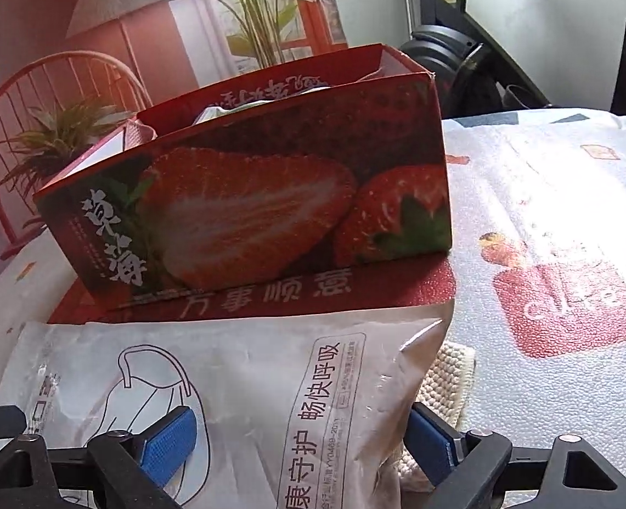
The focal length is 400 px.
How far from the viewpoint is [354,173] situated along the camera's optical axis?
0.257m

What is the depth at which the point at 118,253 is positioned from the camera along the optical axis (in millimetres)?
302

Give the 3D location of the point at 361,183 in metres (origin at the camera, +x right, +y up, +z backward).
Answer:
(0.031, 0.046, -0.262)

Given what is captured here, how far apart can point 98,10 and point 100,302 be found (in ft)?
2.305

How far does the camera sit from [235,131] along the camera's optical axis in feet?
0.803

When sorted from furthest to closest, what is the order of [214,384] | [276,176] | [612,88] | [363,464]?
[612,88] → [276,176] → [214,384] → [363,464]

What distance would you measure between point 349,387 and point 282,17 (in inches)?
37.13

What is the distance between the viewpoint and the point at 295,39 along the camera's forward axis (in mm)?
887

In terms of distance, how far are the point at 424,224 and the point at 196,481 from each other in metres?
0.218

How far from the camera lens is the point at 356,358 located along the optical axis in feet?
0.443

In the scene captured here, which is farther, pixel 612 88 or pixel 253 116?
pixel 612 88

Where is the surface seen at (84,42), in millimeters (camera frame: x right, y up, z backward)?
(-464, 466, -681)

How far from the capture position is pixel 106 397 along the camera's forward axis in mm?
162

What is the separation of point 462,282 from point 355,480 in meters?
0.180

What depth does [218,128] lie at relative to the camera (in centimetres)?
24.4

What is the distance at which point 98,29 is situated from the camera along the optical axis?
683 mm

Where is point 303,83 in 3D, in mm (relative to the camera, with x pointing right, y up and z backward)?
(-9, 193, -435)

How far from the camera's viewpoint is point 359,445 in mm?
113

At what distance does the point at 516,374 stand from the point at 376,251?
0.442 ft

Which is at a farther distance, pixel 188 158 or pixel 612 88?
pixel 612 88

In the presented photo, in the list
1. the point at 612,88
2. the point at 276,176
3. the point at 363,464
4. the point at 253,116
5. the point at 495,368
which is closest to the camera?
the point at 363,464

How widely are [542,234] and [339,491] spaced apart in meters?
0.254

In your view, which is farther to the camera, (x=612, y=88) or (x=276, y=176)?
(x=612, y=88)
